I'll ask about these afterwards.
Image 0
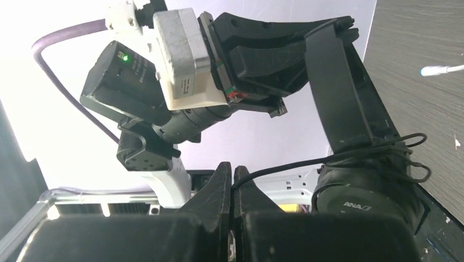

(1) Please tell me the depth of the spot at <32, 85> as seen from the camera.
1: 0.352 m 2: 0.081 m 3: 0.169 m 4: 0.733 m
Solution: 4
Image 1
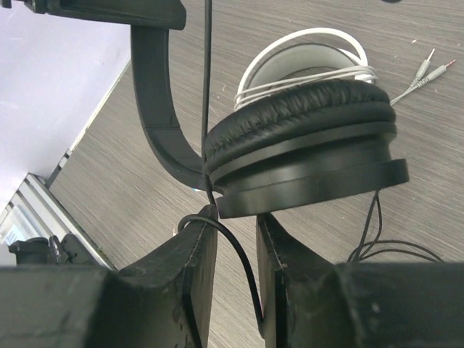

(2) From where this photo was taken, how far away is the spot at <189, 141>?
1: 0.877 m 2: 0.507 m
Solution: 2
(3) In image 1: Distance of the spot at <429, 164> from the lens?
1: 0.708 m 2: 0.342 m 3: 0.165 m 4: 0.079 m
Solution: 2
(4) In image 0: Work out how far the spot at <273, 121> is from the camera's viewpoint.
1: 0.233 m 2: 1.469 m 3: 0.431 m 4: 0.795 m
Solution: 4
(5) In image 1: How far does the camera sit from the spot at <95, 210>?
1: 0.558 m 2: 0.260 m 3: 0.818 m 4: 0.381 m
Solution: 1
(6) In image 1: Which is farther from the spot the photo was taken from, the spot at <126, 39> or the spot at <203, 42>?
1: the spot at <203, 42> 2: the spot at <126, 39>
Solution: 2
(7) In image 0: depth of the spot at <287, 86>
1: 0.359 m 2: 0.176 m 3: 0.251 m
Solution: 3
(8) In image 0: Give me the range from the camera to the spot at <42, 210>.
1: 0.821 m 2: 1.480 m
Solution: 1
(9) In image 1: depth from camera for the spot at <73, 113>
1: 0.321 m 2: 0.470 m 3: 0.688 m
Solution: 3
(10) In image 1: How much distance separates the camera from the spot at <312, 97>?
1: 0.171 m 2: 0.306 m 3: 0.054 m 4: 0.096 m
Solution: 4
